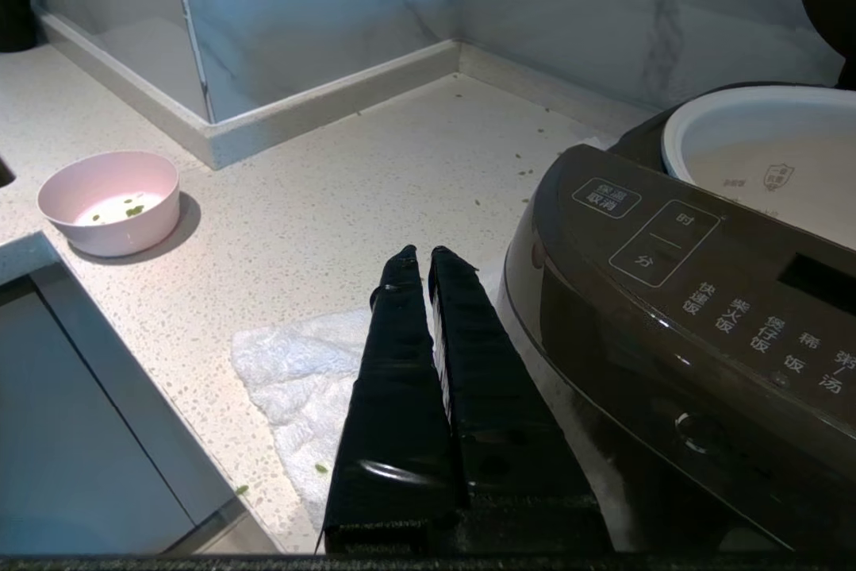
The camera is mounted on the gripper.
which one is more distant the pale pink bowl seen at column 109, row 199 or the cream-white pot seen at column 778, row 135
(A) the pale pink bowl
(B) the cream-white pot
(A)
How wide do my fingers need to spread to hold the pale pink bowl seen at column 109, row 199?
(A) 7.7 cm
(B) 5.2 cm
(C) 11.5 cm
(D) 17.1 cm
(C)
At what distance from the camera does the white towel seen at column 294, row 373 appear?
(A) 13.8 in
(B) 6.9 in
(A)
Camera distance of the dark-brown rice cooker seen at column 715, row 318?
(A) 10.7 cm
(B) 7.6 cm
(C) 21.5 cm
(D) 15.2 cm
(D)
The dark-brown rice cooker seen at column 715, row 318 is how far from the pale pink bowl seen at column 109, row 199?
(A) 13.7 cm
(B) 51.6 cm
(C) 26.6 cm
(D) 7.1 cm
(B)
